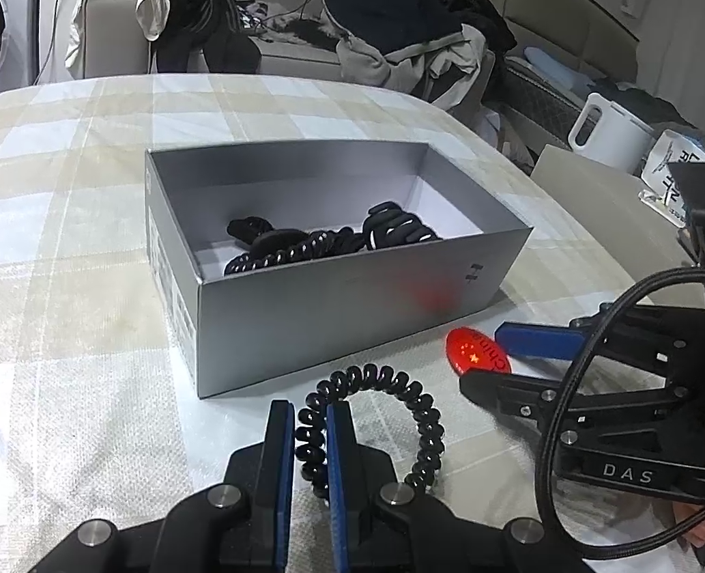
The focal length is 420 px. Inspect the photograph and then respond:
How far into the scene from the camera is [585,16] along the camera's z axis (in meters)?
1.98

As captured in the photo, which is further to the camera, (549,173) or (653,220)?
(549,173)

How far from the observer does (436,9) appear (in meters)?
1.15

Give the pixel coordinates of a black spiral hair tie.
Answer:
(411, 397)

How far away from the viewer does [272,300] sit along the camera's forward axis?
14.5 centimetres

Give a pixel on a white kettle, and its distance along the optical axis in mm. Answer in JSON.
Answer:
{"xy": [609, 131], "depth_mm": 808}

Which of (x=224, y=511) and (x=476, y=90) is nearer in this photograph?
(x=224, y=511)

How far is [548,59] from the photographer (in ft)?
5.94

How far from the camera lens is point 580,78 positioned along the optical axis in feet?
6.05

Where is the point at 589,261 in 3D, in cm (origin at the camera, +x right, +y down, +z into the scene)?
(23.6, -2.8, 36.8)

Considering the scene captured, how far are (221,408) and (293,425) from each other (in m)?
0.06

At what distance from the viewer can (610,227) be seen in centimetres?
41.0

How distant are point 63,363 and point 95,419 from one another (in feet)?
0.11

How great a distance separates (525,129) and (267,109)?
69.98 inches

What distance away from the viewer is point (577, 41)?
6.799ft

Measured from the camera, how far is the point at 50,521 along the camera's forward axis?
0.10m

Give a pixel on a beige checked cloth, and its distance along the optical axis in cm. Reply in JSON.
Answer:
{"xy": [22, 281], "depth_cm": 16.9}

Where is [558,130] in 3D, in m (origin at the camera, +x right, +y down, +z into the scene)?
(0.977, -0.734, 1.701)

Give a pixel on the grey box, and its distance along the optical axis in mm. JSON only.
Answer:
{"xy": [328, 314], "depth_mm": 167}

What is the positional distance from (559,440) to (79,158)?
356 mm

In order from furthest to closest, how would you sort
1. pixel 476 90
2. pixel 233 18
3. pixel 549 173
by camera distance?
pixel 476 90
pixel 233 18
pixel 549 173
